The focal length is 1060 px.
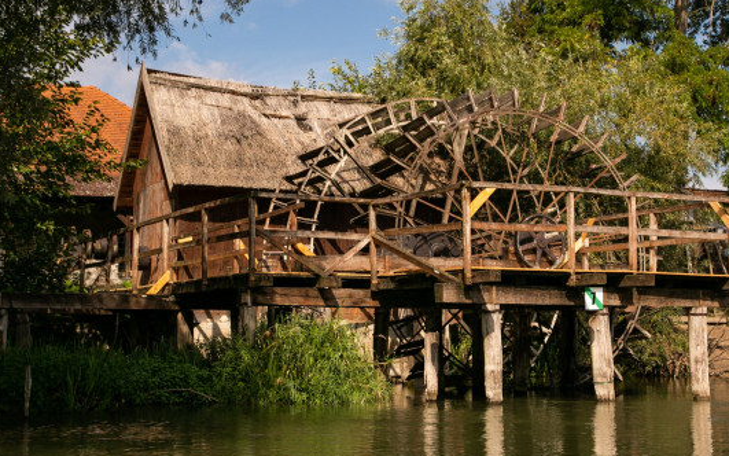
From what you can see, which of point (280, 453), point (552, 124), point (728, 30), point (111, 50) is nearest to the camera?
point (280, 453)

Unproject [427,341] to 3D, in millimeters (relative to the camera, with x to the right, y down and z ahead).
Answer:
(1066, 1911, 17828)

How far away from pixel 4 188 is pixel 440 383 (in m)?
8.33

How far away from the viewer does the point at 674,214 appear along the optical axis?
24.7 meters

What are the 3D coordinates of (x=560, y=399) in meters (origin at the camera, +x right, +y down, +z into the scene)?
(3.33, 2.90, 17.93)

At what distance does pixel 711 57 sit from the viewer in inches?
1079

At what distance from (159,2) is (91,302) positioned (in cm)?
575

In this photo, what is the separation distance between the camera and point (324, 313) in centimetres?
2103

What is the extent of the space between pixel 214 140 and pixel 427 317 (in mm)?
7376

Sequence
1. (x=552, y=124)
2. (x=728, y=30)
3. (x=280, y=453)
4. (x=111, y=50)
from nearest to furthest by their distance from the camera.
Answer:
(x=280, y=453) < (x=111, y=50) < (x=552, y=124) < (x=728, y=30)

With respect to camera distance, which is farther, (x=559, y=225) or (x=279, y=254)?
(x=279, y=254)

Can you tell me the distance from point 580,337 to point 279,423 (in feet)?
32.9

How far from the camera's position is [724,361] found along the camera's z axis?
25.1 meters

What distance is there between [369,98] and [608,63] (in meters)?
5.94

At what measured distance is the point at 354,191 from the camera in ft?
72.8

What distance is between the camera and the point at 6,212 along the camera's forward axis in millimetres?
18435

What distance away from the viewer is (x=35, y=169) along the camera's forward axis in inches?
770

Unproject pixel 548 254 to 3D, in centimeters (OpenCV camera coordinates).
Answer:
(330, 48, 1890)

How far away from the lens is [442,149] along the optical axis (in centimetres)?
2254

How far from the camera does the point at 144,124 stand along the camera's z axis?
967 inches

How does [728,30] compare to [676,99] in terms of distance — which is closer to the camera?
[676,99]

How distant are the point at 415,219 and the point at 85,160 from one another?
6657mm

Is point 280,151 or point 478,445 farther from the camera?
point 280,151
